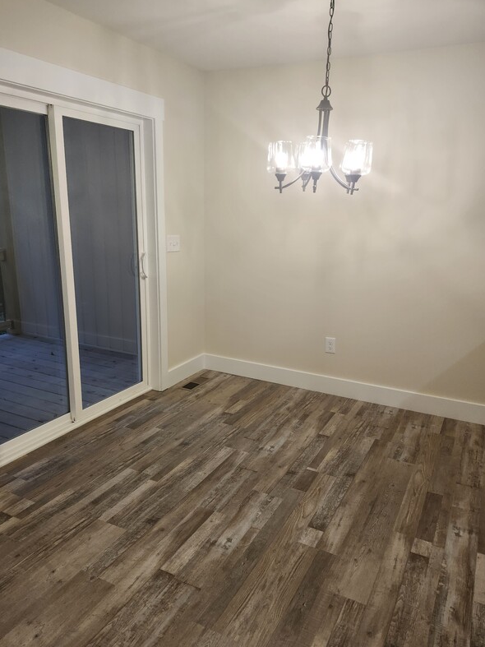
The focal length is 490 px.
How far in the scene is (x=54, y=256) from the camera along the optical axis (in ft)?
9.83

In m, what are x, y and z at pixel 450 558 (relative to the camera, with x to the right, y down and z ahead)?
(0.92, 1.04, 2.13)

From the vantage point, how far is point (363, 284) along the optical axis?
12.0 feet

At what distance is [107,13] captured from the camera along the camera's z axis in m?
2.75

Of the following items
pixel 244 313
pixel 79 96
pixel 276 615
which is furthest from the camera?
pixel 244 313

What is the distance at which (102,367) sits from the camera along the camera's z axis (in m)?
3.51

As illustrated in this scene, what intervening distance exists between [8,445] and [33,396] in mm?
327

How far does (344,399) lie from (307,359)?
442 mm

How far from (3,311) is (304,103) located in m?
2.54

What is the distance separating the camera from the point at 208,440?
10.4 ft

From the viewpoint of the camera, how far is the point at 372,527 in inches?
92.2

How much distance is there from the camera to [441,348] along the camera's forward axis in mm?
3490

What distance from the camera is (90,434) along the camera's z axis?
10.5 feet

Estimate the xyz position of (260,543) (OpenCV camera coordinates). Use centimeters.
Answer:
(8, 101, 222)

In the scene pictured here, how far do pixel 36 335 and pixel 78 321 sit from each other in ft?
0.98

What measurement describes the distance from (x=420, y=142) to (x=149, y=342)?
8.01ft

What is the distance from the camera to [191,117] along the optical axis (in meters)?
3.88

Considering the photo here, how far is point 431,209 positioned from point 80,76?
2.39m

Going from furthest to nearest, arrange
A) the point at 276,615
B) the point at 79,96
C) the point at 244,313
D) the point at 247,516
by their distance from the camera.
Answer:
the point at 244,313 > the point at 79,96 > the point at 247,516 > the point at 276,615

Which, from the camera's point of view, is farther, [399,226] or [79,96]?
[399,226]

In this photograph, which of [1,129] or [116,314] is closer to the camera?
[1,129]

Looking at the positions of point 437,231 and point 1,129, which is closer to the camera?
point 1,129

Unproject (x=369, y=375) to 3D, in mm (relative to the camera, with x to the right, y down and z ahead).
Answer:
(991, 405, 3793)
